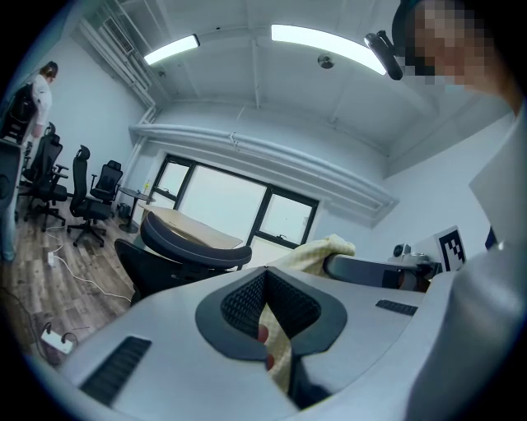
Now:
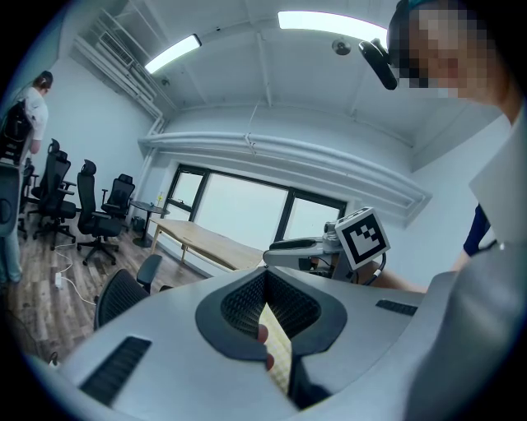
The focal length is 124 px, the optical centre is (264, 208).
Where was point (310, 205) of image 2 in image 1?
[285, 202]
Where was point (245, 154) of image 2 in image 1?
[230, 151]
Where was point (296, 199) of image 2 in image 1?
[273, 195]
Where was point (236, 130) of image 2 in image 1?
[224, 127]
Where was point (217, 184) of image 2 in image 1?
[202, 176]
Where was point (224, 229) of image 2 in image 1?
[206, 218]
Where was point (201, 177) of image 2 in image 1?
[187, 168]
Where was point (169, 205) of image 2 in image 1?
[154, 194]
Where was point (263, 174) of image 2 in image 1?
[244, 170]
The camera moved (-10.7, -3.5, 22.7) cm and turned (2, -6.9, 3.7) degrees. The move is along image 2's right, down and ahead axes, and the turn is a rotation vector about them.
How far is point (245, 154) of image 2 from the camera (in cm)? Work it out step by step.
In image 1: (230, 151)
Lens distortion: small
Corrected for the turn = (230, 151) rotated by (-2, 6.9, -3.7) degrees = (243, 159)
Shift in y = 159 - 154 = 5 px, too small to triangulate
Estimated depth: about 205.5 cm
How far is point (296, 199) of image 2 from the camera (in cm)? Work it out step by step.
In image 1: (273, 195)
Lens distortion: small
Corrected for the turn = (273, 195) rotated by (-2, 6.9, -3.7) degrees = (287, 198)
Shift in x = 287 - 296 = -9 px, too small to triangulate
Estimated depth: about 213.8 cm
